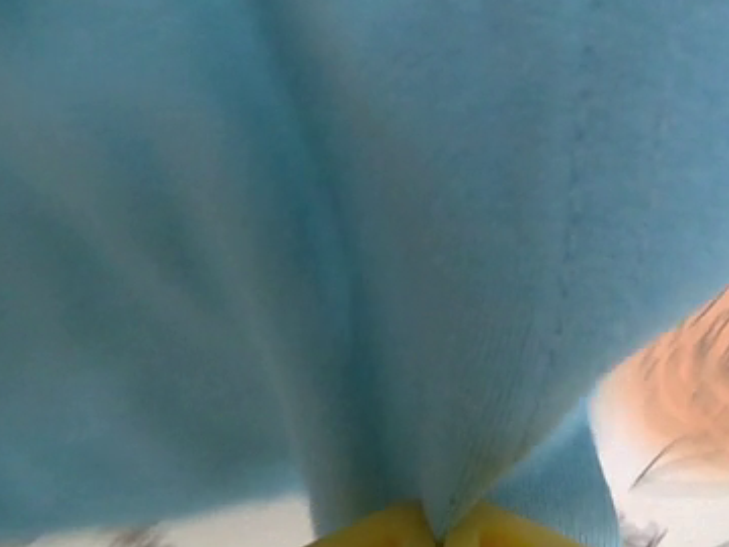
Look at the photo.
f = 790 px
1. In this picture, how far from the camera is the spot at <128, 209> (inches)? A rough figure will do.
about 3 in
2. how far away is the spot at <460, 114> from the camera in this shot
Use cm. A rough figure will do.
about 8 cm
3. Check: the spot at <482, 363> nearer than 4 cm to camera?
no
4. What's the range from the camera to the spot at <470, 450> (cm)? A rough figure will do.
about 9 cm
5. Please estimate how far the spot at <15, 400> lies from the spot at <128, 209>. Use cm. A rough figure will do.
about 3 cm
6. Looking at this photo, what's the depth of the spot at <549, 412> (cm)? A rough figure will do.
about 9 cm
